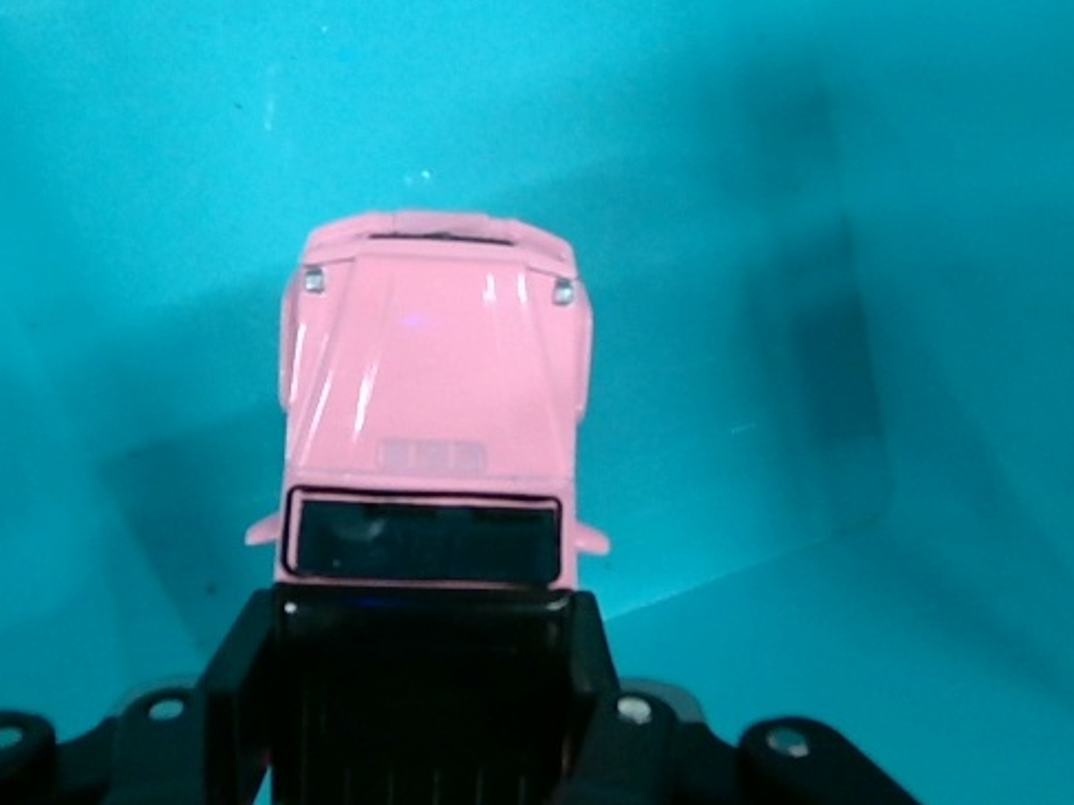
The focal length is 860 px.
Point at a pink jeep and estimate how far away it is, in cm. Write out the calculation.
Pixel: (437, 329)
Edge pixels: (427, 583), (432, 213)
Size in pixels = √((432 - 427)² + (583 - 213)²) = 370 px
True size ≈ 5.6 cm
Distance from the camera = focal length · true size / size in pixels = 860 · 5.6 / 370 = 13.0 cm
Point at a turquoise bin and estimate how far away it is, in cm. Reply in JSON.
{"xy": [823, 60], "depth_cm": 21.3}
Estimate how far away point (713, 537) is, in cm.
25.8
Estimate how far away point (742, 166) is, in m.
0.222
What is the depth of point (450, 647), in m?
0.121
